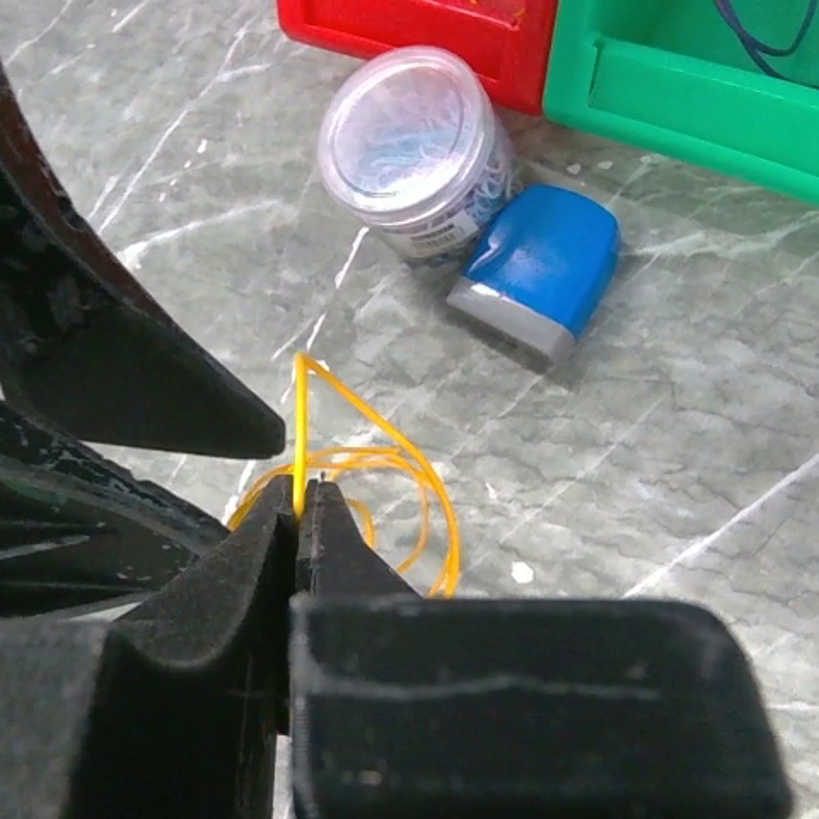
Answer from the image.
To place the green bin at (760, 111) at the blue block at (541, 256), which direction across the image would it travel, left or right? Left
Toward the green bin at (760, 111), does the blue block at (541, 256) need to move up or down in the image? Up
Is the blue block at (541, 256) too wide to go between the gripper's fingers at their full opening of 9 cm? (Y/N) N
